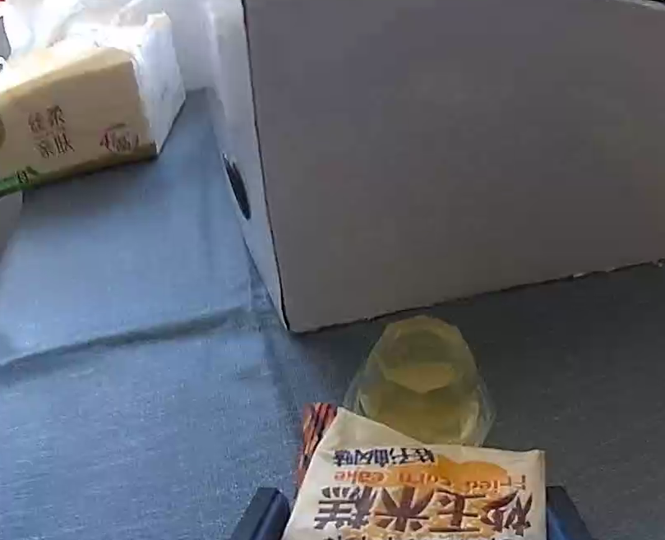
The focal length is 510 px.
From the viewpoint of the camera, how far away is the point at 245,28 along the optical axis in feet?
0.360

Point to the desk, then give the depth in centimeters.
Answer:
[118, 421], 15.9 centimeters

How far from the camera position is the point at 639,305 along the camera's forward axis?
18.3 cm

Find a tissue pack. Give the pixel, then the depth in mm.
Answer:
[67,118], 270 mm

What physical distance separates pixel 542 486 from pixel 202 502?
3.81 inches

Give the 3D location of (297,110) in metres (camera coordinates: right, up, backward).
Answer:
(-0.010, 0.042, -0.127)

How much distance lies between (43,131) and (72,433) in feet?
0.674

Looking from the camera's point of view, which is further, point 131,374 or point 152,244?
point 152,244

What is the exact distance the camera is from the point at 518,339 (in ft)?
0.569

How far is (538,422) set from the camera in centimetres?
14.7

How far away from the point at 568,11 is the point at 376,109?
6.2 cm

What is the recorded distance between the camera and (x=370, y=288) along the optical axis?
176 mm

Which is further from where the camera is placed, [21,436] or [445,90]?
[21,436]

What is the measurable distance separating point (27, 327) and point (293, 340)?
0.416 feet

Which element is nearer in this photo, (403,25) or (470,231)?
(403,25)

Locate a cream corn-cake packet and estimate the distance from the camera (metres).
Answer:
[413,537], 0.094 metres

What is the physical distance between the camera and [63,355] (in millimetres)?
184

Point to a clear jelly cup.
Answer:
(422, 380)

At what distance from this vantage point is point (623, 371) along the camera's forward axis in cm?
15.9

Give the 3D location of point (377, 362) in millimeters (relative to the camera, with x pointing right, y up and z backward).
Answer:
(13, -27, -147)

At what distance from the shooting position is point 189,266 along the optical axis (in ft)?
0.709
